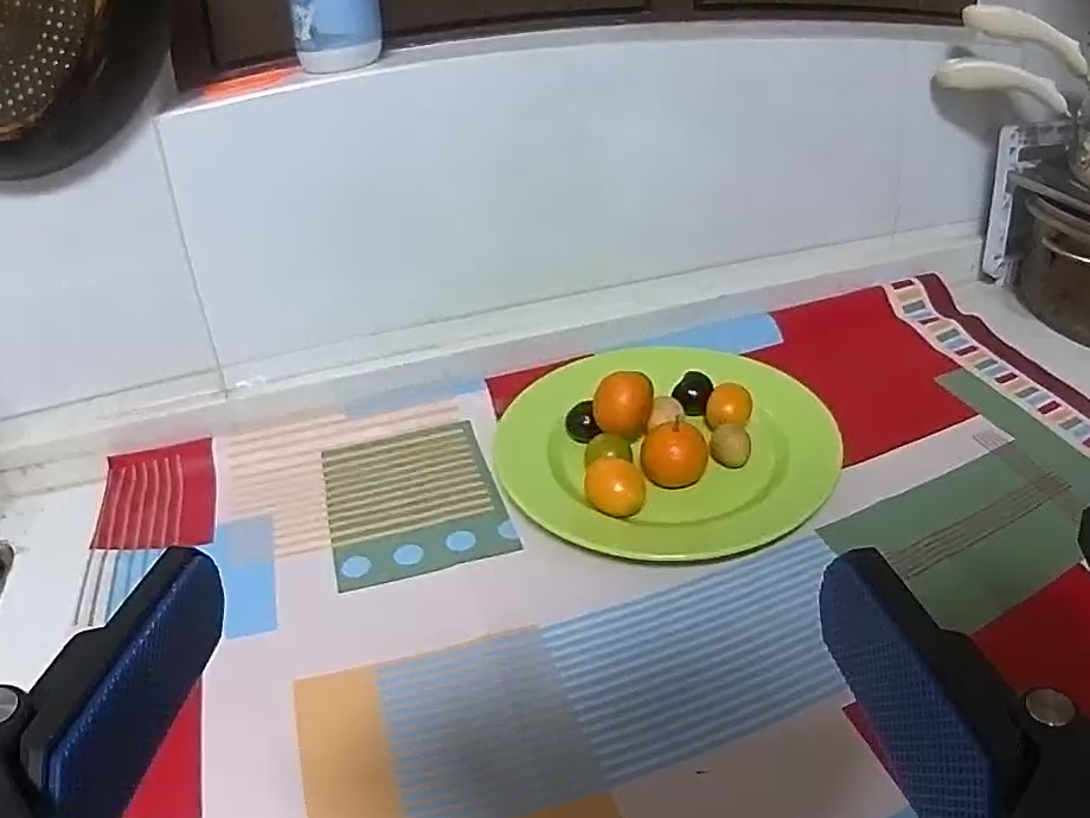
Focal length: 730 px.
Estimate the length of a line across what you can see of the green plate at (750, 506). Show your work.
Real size ≈ 21.4 cm
Edge pixels: (494, 454), (842, 454)
Size in pixels = 842 - 494 = 348 px
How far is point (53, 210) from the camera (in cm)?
40.3
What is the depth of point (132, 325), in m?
0.45
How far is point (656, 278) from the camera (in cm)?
55.3
